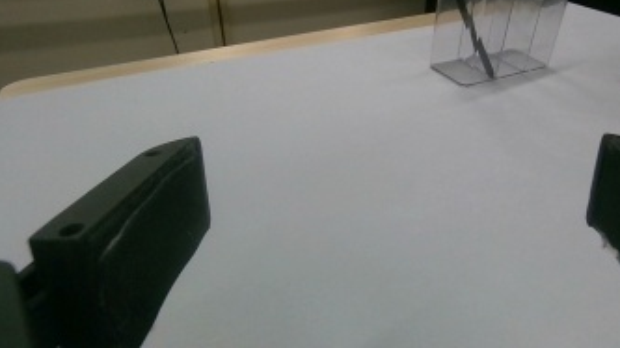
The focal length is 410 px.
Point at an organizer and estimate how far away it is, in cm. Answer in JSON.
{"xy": [514, 2], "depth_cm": 36.9}
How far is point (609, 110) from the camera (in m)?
0.36
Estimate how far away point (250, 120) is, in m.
0.33
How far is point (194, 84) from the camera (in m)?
0.38
